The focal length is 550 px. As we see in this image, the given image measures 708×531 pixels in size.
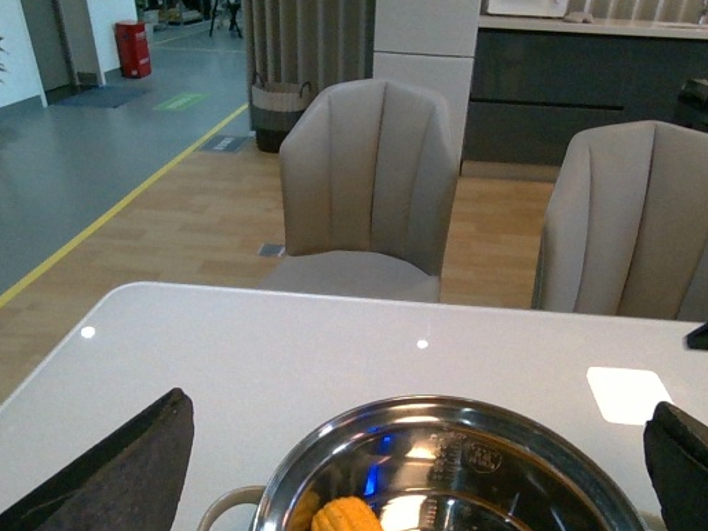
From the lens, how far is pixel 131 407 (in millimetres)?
616

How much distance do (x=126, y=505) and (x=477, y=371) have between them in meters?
0.65

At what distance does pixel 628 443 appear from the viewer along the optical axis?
0.58 m

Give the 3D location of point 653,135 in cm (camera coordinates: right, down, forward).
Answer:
(59.5, -25.7, 108.7)

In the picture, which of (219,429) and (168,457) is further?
(219,429)

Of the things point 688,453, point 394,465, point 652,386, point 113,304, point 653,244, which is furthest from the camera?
point 653,244

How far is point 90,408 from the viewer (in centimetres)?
61.1

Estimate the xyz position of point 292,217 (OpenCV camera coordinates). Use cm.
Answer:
(-16.7, -13.0, 151.9)

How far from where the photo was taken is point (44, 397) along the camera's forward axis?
62.4 centimetres

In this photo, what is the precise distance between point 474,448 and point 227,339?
16.77 inches

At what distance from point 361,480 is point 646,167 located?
3.210 ft

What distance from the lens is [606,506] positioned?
1.111 feet

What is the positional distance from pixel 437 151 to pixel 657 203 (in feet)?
1.65

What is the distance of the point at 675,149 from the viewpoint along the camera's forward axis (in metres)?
1.08

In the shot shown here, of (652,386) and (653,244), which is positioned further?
(653,244)

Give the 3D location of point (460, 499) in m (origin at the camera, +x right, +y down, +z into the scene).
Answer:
(0.082, 0.180, 0.411)

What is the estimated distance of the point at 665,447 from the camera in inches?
3.55

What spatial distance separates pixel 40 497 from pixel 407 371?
2.074ft

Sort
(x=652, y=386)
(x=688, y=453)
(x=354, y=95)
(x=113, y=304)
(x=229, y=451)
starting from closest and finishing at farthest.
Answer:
(x=688, y=453), (x=229, y=451), (x=652, y=386), (x=113, y=304), (x=354, y=95)

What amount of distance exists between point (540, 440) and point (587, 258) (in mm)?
850

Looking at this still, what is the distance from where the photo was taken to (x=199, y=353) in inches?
27.88

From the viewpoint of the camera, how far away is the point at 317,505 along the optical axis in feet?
1.20
